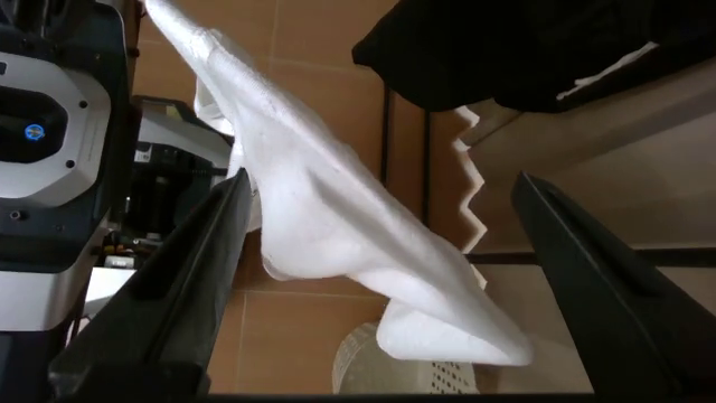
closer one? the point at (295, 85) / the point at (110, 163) The point at (110, 163).
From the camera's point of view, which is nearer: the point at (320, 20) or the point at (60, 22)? The point at (60, 22).
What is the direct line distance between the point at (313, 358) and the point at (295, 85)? 925 mm.
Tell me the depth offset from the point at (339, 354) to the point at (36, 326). -842 mm.
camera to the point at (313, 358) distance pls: 1164 mm.
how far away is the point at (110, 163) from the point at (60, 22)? 142 mm.
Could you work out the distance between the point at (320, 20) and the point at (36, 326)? 1262 mm.
